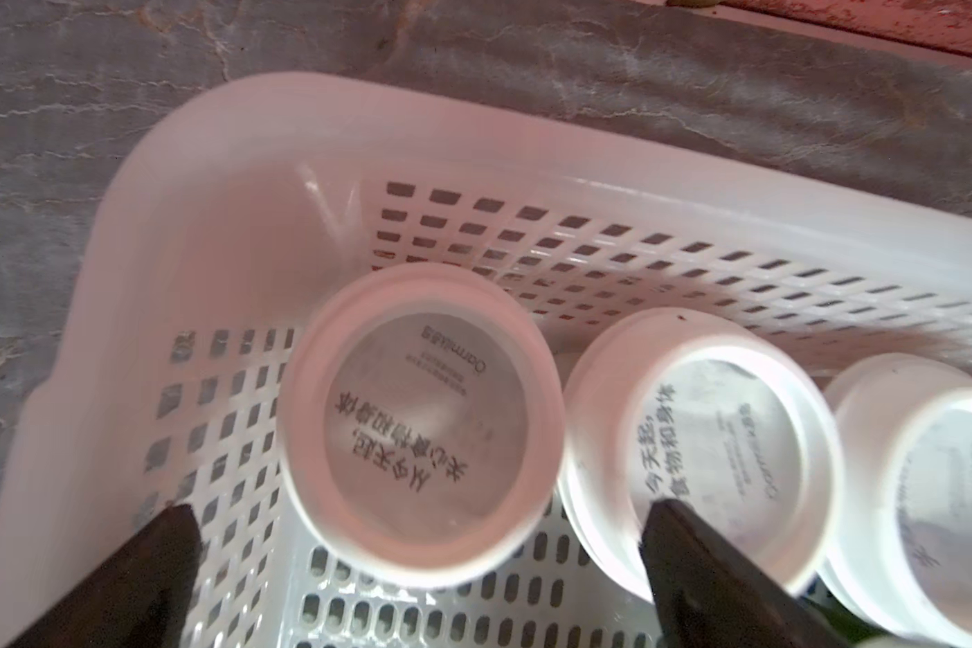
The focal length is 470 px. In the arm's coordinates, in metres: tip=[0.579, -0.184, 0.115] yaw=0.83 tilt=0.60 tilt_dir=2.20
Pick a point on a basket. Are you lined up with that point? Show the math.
Basket: pixel (138, 418)
Going straight down, the gripper lands at: (391, 423)
Offset right in the picture: about -0.055 m
Offset up in the picture: about 0.022 m
Picture right, in the arm's axes = (cos(yaw), sin(yaw)) = (cos(0.83), sin(0.83)) = (0.675, 0.738)
Picture up, in the arm's axes = (-sin(yaw), cos(yaw)) = (-0.738, 0.675)
Move = offset right * picture right + offset up * picture up = -0.055 * (0.675, 0.738) + 0.022 * (-0.738, 0.675) = (-0.053, -0.026) m
Target = tip + move = (0.579, -0.184) + (-0.053, -0.026) = (0.526, -0.210) m
Length of the move = sqrt((-0.053)^2 + (-0.026)^2) = 0.059 m
Lined up (within 0.02 m)? 0.059 >= 0.02, so no
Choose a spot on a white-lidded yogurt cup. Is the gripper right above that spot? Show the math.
White-lidded yogurt cup: pixel (697, 415)
Going straight down, the gripper lands at: (391, 423)
Offset right in the picture: about 0.074 m
Offset up in the picture: about 0.016 m
Picture right, in the arm's axes = (cos(yaw), sin(yaw)) = (cos(0.83), sin(0.83)) = (0.675, 0.738)
Picture up, in the arm's axes = (-sin(yaw), cos(yaw)) = (-0.738, 0.675)
Move = offset right * picture right + offset up * picture up = 0.074 * (0.675, 0.738) + 0.016 * (-0.738, 0.675) = (0.038, 0.065) m
Target = tip + move = (0.579, -0.184) + (0.038, 0.065) = (0.617, -0.119) m
Length of the move = sqrt(0.038^2 + 0.065^2) = 0.075 m
Lined up (within 0.02 m)? 0.075 >= 0.02, so no
